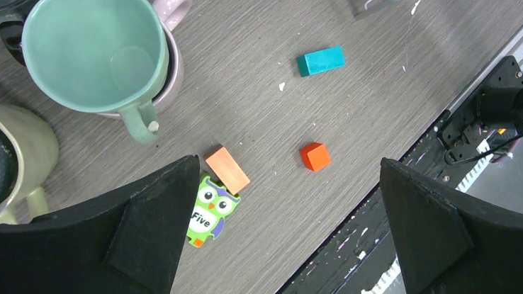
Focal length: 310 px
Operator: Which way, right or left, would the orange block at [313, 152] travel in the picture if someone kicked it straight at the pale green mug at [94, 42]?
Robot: left
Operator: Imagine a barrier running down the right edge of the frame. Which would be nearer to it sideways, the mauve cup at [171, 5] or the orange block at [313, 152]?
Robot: the orange block
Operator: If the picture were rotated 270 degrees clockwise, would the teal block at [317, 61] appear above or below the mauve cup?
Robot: above
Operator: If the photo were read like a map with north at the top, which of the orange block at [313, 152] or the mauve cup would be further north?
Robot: the mauve cup
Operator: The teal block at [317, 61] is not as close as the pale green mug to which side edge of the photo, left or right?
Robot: left
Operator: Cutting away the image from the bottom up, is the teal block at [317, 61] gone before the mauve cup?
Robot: yes
